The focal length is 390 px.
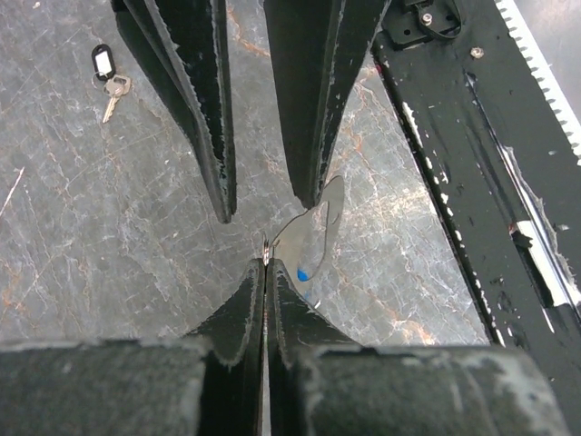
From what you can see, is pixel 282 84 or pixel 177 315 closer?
pixel 282 84

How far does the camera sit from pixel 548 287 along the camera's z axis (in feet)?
1.028

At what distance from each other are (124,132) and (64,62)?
119 millimetres

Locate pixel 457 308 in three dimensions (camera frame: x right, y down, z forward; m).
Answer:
(0.133, 0.072, 0.318)

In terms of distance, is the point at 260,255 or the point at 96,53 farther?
the point at 96,53

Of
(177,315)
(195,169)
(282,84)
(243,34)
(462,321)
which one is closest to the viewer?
(282,84)

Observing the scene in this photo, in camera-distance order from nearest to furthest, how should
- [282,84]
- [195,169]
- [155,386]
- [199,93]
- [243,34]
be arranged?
[155,386] < [199,93] < [282,84] < [195,169] < [243,34]

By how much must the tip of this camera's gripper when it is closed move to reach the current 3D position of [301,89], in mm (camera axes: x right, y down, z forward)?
(13, -58, -30)

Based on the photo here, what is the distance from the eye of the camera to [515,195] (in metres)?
0.332

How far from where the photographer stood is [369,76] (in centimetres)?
37.0

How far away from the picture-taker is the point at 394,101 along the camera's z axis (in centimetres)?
36.9

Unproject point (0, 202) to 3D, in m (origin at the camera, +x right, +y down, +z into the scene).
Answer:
(-0.297, -0.016, 0.384)

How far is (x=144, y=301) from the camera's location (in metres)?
0.345

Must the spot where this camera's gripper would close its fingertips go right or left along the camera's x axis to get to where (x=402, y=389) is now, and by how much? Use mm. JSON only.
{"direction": "right", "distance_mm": 18}

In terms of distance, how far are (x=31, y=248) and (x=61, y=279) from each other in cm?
4.7

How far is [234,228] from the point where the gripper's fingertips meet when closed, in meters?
0.207

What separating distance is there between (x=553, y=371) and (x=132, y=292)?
34.6 cm

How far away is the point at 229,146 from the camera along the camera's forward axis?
4.36 inches

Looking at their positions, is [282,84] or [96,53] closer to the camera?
[282,84]

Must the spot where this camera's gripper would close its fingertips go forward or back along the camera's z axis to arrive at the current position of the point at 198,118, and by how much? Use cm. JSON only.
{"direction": "back", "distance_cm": 4.7}

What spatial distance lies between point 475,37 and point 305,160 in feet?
1.052

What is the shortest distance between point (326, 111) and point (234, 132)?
0.898 feet

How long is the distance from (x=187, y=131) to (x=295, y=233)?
0.729ft

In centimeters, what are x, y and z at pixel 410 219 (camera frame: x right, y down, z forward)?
(10.1, 0.1, 33.7)

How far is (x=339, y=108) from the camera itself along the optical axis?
0.113 meters

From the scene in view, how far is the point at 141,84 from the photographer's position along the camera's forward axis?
0.396 meters

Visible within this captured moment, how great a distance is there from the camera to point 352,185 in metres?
0.349
